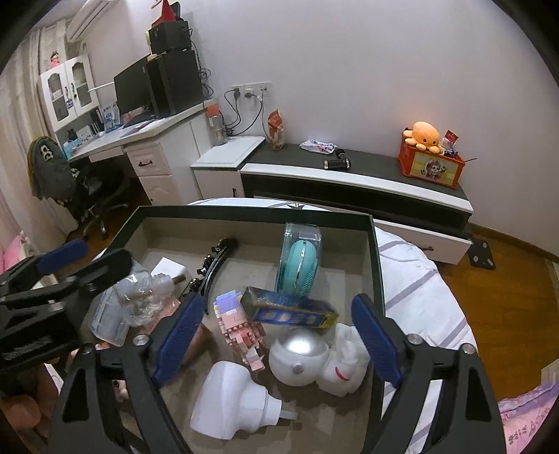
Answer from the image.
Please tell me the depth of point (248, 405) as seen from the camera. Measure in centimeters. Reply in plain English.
10.2 cm from the camera.
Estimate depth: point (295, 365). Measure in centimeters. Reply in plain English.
Its depth is about 12.1 cm.
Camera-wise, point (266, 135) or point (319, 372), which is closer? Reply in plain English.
Point (319, 372).
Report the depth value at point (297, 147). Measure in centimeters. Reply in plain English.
Roughly 112.6 cm from the viewpoint.
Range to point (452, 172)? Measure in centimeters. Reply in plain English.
74.7 cm from the camera.
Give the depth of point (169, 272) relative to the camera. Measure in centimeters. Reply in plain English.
The camera is 20.0 cm from point (169, 272).
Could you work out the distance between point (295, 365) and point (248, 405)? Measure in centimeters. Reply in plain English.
4.0 cm or so.
